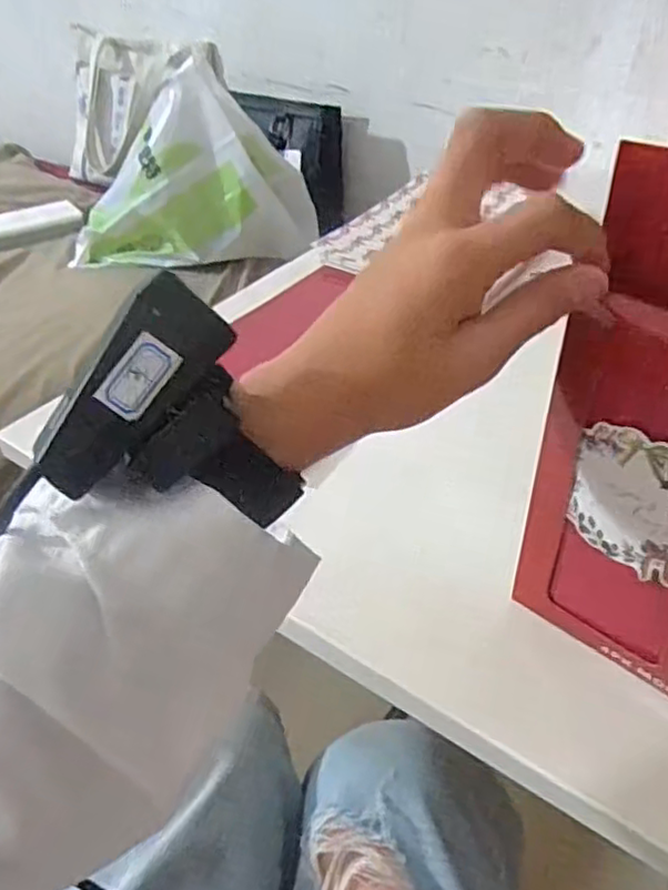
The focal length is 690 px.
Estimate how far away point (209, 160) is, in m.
0.83
